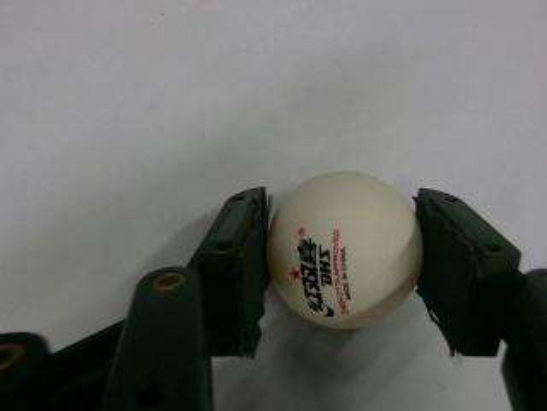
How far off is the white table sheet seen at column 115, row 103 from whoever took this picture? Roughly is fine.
14cm

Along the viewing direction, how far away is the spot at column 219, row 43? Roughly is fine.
14cm

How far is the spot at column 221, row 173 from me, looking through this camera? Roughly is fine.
13cm

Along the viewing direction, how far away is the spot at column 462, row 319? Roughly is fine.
7cm

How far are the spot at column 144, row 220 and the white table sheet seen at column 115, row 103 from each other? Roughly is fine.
5cm

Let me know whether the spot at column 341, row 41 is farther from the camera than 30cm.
no

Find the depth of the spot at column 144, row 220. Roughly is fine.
12cm

